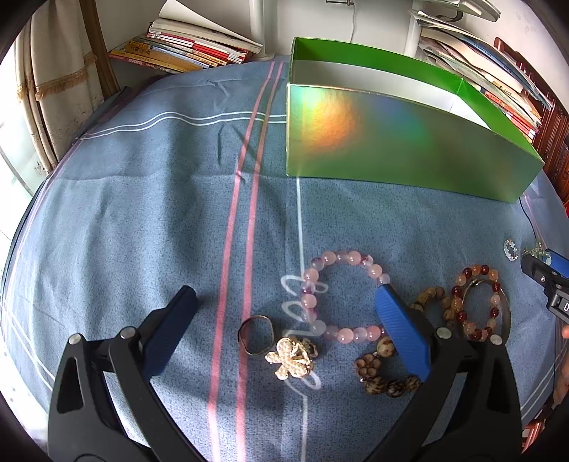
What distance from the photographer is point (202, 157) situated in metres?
0.177

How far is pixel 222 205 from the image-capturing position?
0.147m

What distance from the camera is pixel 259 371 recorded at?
0.296 feet

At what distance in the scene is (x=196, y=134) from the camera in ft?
0.649

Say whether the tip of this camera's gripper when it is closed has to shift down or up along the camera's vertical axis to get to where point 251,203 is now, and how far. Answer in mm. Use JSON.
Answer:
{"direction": "up", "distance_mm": 50}

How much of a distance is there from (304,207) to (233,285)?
68mm

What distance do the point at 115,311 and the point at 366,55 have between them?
1.231 feet

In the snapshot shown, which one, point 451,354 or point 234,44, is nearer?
point 451,354

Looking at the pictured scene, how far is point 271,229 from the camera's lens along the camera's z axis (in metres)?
0.136

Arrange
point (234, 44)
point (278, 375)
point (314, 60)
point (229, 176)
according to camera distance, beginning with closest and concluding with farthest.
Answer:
point (278, 375), point (229, 176), point (314, 60), point (234, 44)

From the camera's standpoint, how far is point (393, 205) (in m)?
0.145

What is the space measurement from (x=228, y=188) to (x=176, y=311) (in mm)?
97

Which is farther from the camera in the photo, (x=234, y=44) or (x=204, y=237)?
(x=234, y=44)

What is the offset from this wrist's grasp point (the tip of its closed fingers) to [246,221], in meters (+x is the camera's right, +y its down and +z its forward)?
(-0.024, -0.038, 0.009)

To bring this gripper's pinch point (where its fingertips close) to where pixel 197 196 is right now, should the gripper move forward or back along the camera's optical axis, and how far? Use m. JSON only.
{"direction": "forward", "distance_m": 0.021}

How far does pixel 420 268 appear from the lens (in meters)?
0.119

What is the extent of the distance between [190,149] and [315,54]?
0.205 m

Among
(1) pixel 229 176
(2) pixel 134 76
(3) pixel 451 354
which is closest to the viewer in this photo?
(3) pixel 451 354

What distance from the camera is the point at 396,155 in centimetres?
13.1

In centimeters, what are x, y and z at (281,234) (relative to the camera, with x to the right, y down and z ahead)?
(-0.1, 0.5, 13.5)

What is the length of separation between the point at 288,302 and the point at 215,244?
57 millimetres

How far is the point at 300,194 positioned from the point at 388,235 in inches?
2.61

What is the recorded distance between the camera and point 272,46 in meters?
0.398

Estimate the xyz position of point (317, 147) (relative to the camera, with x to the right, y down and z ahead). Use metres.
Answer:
(0.021, -0.051, 0.134)

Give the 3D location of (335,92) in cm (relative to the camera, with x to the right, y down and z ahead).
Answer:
(2.7, -7.1, 9.9)

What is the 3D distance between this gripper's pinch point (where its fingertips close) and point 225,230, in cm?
4.9

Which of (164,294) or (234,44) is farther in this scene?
(234,44)
